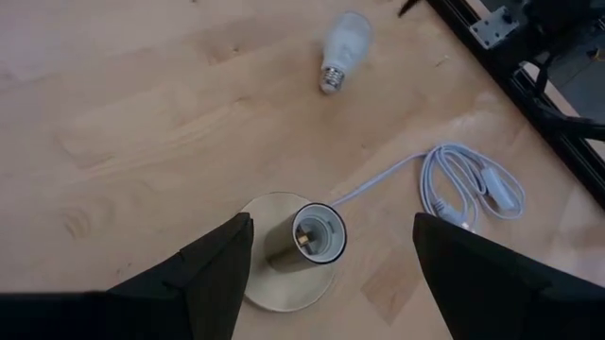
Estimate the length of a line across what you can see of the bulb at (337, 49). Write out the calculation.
Real span ≈ 4.7 cm
Edge pixels: (325, 41), (357, 64)
Span in the image = √((357 - 325)² + (64 - 41)²) = 39 px
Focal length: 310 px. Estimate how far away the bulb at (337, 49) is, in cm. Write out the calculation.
Depth = focal length · real span / span in the image = 310 · 4.7 / 39 = 37.4 cm
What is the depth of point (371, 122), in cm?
36.9
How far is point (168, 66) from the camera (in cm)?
27.7
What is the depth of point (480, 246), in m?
0.077
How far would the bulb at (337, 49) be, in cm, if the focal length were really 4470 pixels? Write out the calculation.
Depth = focal length · real span / span in the image = 4470 · 4.7 / 39 = 538.7 cm
